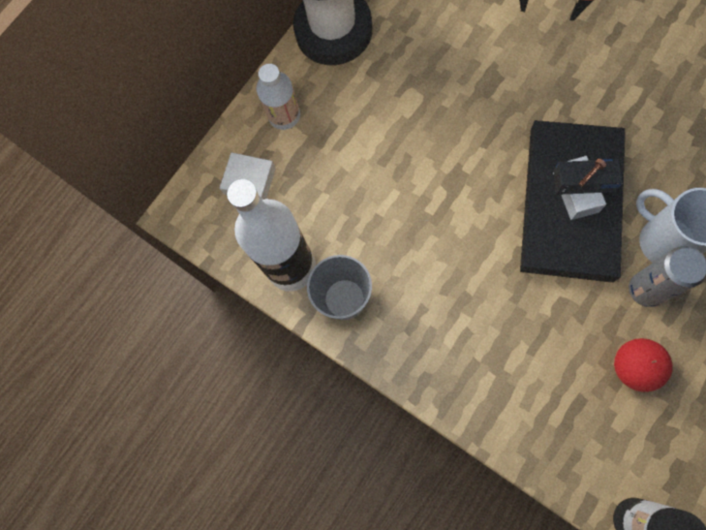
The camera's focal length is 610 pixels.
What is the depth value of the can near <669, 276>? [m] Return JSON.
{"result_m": 0.760}
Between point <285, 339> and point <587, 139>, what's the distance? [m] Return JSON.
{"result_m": 0.922}
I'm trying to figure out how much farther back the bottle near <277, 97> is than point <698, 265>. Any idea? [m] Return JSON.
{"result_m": 0.157}
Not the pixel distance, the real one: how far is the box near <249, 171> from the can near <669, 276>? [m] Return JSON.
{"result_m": 0.609}
